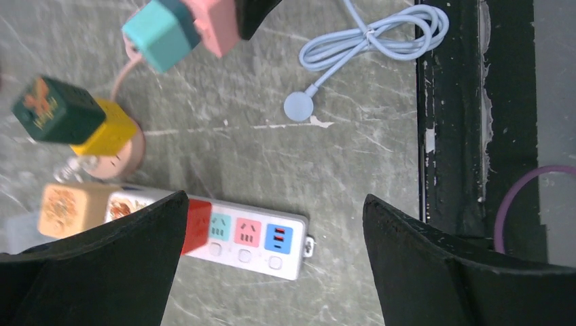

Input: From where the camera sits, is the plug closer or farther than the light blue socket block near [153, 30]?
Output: farther
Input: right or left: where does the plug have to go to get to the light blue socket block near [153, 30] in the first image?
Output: right
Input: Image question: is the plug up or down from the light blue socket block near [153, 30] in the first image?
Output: down
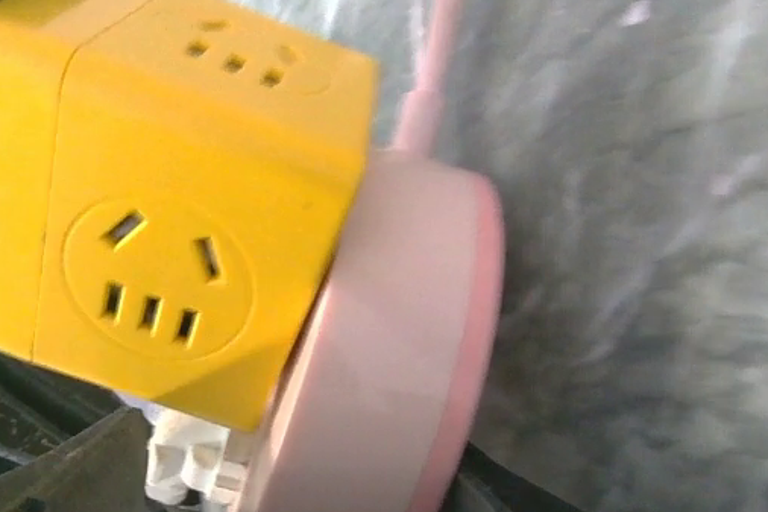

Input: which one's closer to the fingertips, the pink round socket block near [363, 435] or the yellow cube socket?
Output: pink round socket block
